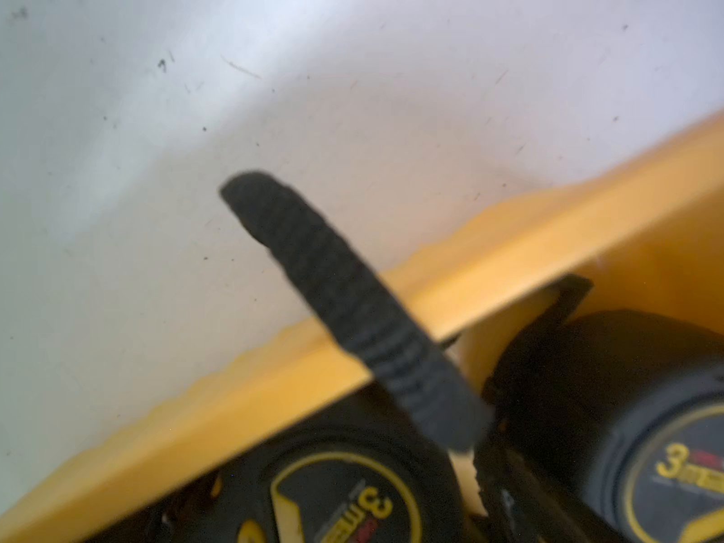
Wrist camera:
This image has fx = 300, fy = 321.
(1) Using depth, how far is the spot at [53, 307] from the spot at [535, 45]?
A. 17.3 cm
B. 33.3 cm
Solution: A. 17.3 cm
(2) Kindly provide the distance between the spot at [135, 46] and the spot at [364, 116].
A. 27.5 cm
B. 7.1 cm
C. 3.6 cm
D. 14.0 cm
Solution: B. 7.1 cm
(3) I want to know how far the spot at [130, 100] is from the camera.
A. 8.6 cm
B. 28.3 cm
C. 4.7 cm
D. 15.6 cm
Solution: A. 8.6 cm
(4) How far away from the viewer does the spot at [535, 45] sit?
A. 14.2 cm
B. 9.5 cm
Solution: B. 9.5 cm
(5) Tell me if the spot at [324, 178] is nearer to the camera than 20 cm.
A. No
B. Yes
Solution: B. Yes
